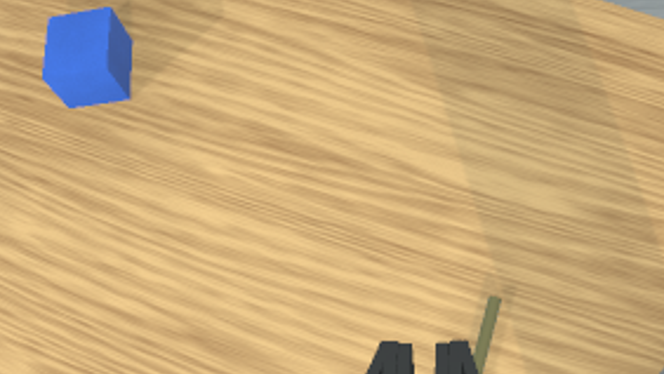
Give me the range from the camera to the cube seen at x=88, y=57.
28.2 cm
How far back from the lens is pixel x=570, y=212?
27.0 cm
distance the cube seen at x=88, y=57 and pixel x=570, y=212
18.7 cm
